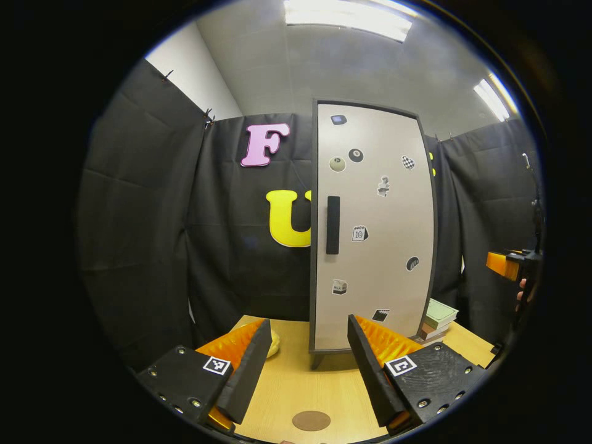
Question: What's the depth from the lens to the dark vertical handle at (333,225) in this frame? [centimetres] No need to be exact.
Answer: It's about 47 centimetres away.

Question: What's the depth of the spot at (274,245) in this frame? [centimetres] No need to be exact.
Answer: It's about 101 centimetres away.

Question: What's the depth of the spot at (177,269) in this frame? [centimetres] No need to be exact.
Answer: It's about 105 centimetres away.

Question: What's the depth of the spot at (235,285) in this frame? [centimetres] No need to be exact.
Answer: It's about 103 centimetres away.

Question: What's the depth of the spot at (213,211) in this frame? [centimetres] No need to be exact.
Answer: It's about 109 centimetres away.

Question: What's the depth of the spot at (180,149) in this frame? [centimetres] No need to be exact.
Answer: It's about 106 centimetres away.

